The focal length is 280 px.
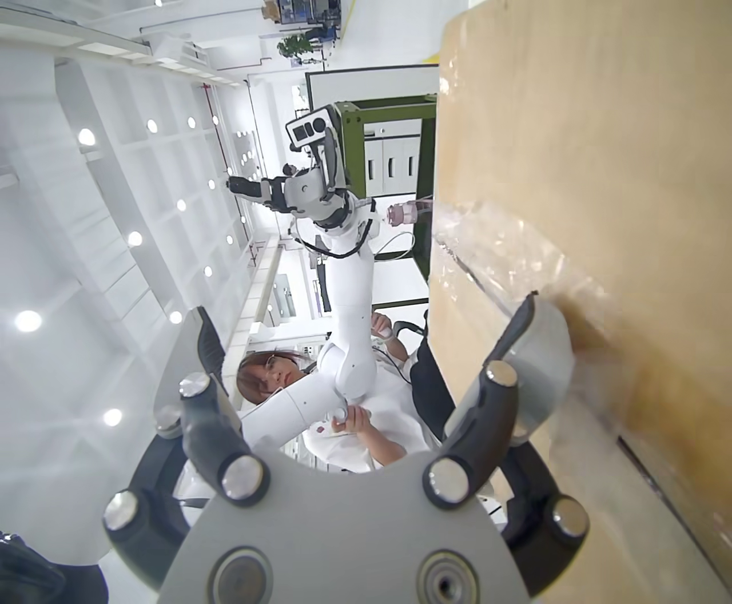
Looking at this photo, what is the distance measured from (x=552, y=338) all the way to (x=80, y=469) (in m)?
4.528

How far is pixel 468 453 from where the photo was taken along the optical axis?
61 mm

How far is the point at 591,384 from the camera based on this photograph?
83 mm

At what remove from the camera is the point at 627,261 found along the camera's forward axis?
0.065 m

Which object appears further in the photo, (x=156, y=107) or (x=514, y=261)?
(x=156, y=107)

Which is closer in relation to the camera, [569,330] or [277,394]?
[569,330]

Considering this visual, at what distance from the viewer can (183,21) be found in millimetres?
3900

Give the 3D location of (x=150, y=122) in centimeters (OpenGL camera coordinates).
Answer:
(-337.6, 279.8, -432.1)

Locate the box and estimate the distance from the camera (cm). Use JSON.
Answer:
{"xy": [600, 143], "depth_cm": 6.6}

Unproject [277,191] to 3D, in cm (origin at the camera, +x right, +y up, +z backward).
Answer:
(-9.7, 12.3, -34.1)

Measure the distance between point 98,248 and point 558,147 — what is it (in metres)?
4.807

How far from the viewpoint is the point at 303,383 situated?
1.756 ft

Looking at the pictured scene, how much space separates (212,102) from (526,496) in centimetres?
769.4

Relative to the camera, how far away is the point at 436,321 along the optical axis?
23.6 centimetres

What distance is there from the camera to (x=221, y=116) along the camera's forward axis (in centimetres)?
580.0

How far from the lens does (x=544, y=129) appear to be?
8.6cm

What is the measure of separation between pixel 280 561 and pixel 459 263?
164mm

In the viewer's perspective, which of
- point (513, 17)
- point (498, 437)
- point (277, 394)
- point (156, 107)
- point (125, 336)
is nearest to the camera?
point (498, 437)
